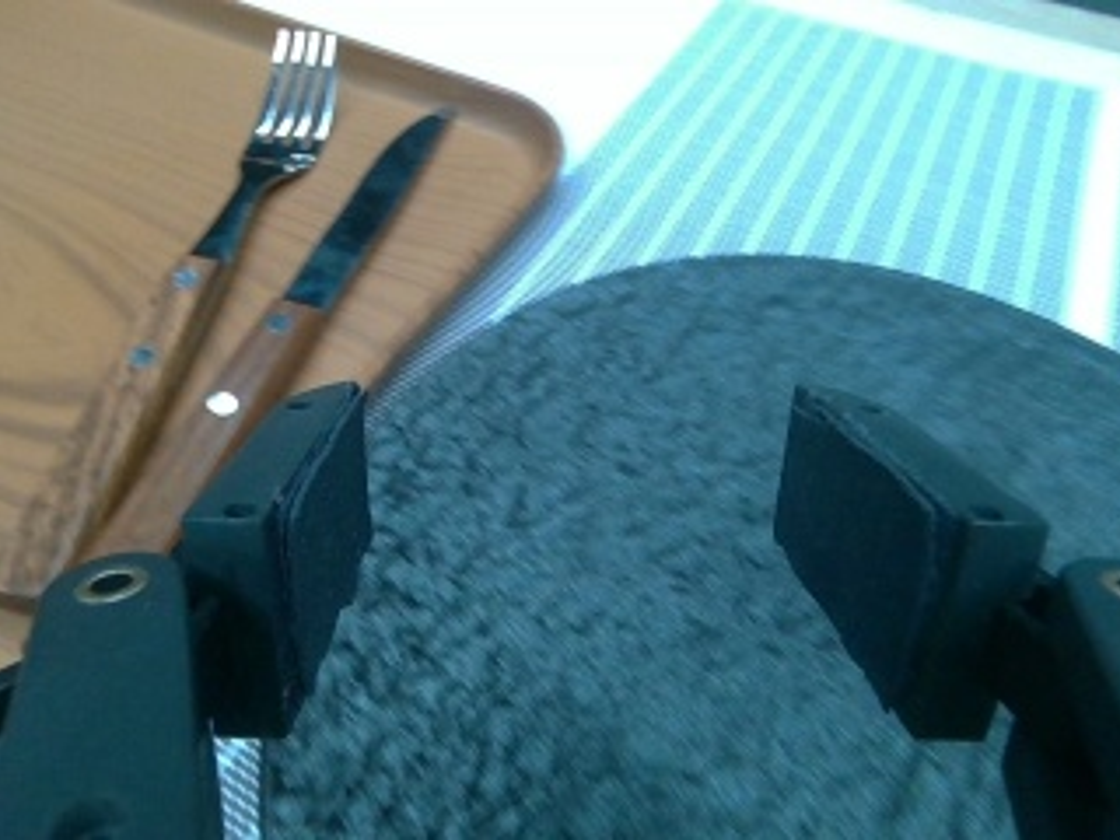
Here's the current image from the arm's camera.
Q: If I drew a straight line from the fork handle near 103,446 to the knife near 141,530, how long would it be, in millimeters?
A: 26 mm
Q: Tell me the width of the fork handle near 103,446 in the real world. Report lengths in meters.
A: 0.015 m
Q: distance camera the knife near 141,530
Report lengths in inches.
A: 5.9 in
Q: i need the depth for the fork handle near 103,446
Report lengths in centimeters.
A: 16.3 cm
